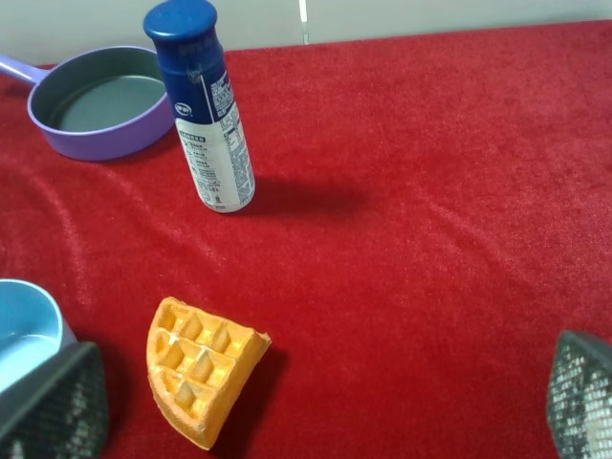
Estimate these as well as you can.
if the hand moves 0.58 meters straight ahead, does it still fall short of the blue-capped bottle at (179, 26)
Answer in JSON. Answer: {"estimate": false}
Is the blue-capped bottle at (179, 26) leftwards compared to the claw? Answer in JSON. Answer: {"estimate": true}
